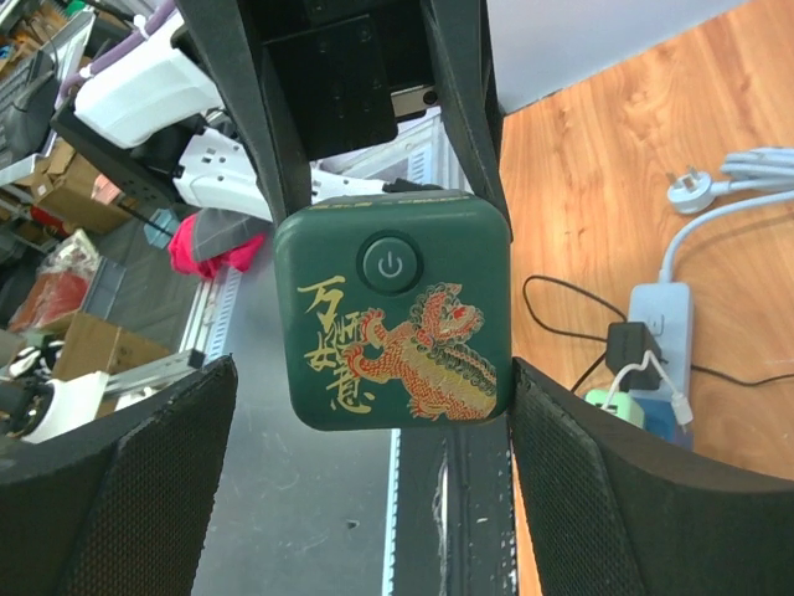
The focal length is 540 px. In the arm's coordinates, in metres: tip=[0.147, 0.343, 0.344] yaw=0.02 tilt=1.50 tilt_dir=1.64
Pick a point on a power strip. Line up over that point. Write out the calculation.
Power strip: at (661, 301)
Where the gripper would land: (370, 364)
Offset right in the image ≈ 0.063 m
Offset up in the image ≈ 0.170 m
Image right, in the arm's axes = (cos(yaw), sin(yaw)) = (cos(0.02), sin(0.02)) = (1.000, 0.020)
Image up, in the arm's axes = (-sin(yaw), cos(yaw)) = (-0.020, 1.000)
Move = offset right × image right + offset up × image up = 0.063 × (1.000, 0.020) + 0.170 × (-0.020, 1.000) = (0.060, 0.171) m
New position = tip + move = (0.147, 0.343) + (0.060, 0.171) = (0.207, 0.514) m
Length of the move = √(0.060² + 0.171²) = 0.181 m
Already lined up (within 0.02 m)? 0.181 ≥ 0.02, so no
